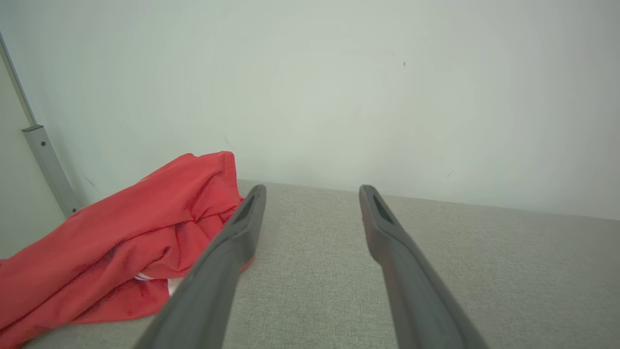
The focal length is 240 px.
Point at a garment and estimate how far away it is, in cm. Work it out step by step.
Location: (134, 240)
Edge pixels: (91, 204), (150, 314)
Size in the image = √((150 - 91)² + (314 - 204)²) = 125 px
True size ≈ 12.3 cm
Distance from the camera = focal length × true size / size in the image = 240 × 12.3 / 125 = 23.6 cm
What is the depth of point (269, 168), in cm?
61.4
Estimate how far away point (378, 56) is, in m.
0.481
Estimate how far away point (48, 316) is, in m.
0.194
